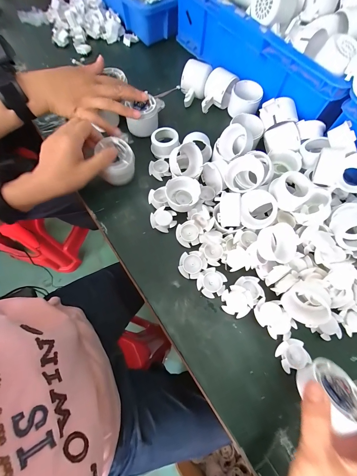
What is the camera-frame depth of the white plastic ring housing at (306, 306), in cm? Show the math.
Edges: (281, 303), (331, 303)
True size parallel to the image plane ≈ 6.6 cm
Size in the image = 331 - 281 = 50 px
Focal length ≈ 220 px
Depth = focal length × true size / size in the image = 220 × 6.6 / 50 = 29.0 cm
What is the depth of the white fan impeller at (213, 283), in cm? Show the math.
Edges: (199, 274), (223, 292)
True size parallel to the image plane ≈ 4.3 cm
Size in the image = √((223 - 199)² + (292 - 274)²) = 30 px
Depth = focal length × true size / size in the image = 220 × 4.3 / 30 = 31.5 cm
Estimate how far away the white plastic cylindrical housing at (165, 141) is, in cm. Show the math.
Edges: (164, 127), (164, 158)
True size parallel to the image plane ≈ 5.7 cm
Size in the image = 158 - 127 = 31 px
Depth = focal length × true size / size in the image = 220 × 5.7 / 31 = 40.5 cm
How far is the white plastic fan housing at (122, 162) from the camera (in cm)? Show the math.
Edges: (114, 137), (114, 185)
True size parallel to the image plane ≈ 7.9 cm
Size in the image = 185 - 137 = 48 px
Depth = focal length × true size / size in the image = 220 × 7.9 / 48 = 36.2 cm
